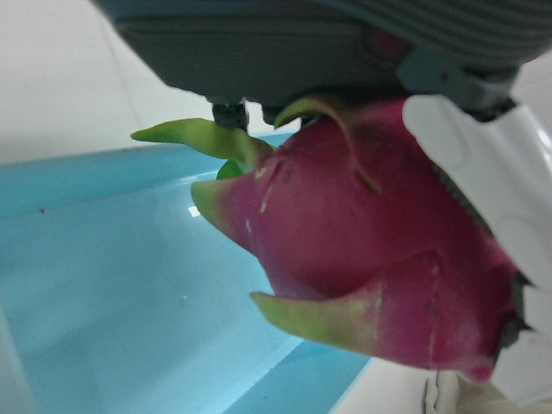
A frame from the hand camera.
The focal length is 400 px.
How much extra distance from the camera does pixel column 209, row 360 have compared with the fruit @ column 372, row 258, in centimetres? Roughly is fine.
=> 26 cm
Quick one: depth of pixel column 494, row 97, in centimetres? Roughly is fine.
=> 7 cm
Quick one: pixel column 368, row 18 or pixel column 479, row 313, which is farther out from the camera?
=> pixel column 479, row 313
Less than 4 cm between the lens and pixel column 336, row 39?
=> no
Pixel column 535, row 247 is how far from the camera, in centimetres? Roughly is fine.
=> 8 cm
